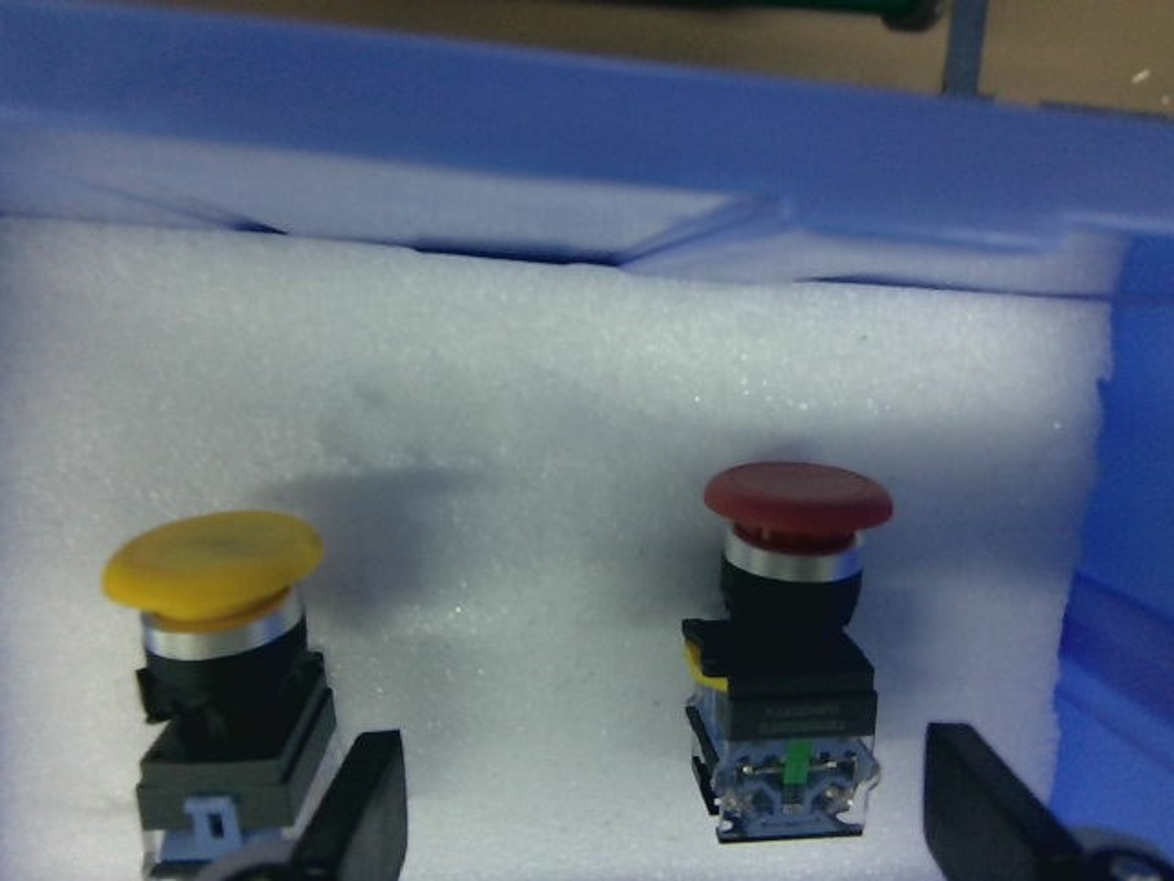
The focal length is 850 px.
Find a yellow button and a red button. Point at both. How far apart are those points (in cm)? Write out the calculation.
Yellow button: at (210, 568), depth ≈ 16.3 cm
Red button: at (784, 505), depth ≈ 17.7 cm
Gap across the image ≈ 11.4 cm
Depth gap = 17.7 - 16.3 = 1.4 cm
Total distance = √(gap across the image² + depth gap²) = √(11.4² + 1.4²) = 11.5 cm
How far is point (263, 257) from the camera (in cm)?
18.3
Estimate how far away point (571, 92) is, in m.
0.083
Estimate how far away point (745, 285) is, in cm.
19.3
